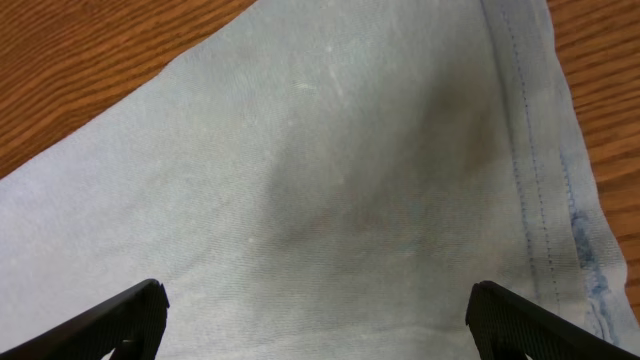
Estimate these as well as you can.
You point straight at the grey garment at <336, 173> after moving 8 millimetres to the right and 13 millimetres up.
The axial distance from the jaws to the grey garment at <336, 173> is 62 millimetres.
